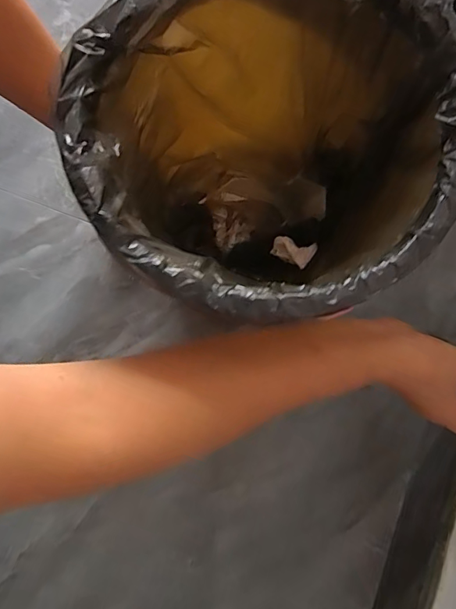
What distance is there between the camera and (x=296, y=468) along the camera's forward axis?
0.539 m

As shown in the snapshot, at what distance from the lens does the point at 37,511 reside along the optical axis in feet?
1.779

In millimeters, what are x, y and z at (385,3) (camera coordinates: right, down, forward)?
(106, -203, 271)

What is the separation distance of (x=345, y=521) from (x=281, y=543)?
0.254 ft

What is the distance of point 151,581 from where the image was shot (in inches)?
21.28

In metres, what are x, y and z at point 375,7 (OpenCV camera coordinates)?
(0.102, -0.205, 0.277)

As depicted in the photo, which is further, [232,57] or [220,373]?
[232,57]

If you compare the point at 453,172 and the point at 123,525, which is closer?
the point at 453,172

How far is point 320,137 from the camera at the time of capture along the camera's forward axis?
444mm

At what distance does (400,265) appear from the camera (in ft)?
0.816

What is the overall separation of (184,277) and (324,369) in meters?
0.130

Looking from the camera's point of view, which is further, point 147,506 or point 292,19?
point 147,506

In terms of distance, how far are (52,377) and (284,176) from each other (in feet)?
1.223

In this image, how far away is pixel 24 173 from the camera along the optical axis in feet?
1.836

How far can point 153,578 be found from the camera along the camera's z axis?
541 mm

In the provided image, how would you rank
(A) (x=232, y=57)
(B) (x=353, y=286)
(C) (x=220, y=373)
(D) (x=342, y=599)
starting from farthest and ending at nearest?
(D) (x=342, y=599), (A) (x=232, y=57), (C) (x=220, y=373), (B) (x=353, y=286)

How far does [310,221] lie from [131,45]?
27.3 centimetres

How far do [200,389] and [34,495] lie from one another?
0.109 meters

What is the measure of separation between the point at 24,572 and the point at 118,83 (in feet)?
1.768

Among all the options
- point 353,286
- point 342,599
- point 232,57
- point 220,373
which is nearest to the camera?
point 353,286

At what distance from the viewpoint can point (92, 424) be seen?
271 millimetres

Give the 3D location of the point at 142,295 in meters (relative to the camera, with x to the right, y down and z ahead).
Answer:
(-0.107, -0.015, 0.550)

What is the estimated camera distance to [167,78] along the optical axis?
364 mm
